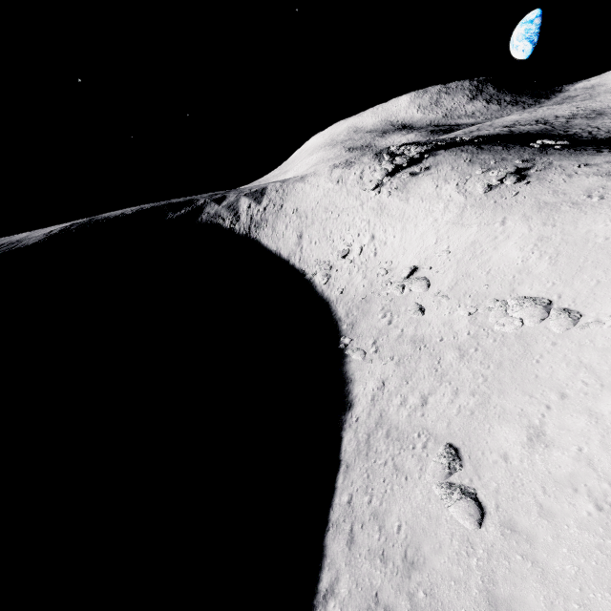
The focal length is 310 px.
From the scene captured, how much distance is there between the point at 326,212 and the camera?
39.4 metres

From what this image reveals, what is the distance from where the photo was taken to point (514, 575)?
7.87 m

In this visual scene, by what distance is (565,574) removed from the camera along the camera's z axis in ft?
24.3

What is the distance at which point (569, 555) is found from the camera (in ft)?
25.3

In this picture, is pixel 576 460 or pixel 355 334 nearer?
pixel 576 460

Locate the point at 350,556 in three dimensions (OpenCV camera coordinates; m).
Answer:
(1.50, 8.29, 10.11)

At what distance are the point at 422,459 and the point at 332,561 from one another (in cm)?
502

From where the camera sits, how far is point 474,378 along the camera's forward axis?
15.1 m

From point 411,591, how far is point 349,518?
10.2ft

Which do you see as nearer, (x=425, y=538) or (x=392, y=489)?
(x=425, y=538)

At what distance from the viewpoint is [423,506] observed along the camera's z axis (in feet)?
34.9

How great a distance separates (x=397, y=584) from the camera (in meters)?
8.84

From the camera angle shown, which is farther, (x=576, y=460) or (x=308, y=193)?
(x=308, y=193)

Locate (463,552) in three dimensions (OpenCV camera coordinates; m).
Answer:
(4.59, 7.17, 8.88)

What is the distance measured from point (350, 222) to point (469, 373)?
2486 cm

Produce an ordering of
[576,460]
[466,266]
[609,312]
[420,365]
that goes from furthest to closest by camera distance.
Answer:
[466,266] → [420,365] → [609,312] → [576,460]

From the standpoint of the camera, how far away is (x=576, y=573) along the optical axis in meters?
7.34

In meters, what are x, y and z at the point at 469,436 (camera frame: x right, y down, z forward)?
(6.64, 5.33, 12.40)

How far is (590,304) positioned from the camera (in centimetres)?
1485

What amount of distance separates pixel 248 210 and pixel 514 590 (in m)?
46.3

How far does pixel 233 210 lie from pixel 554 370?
44.2 metres

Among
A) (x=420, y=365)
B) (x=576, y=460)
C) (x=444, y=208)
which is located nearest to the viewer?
(x=576, y=460)

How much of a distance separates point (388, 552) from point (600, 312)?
14025 millimetres
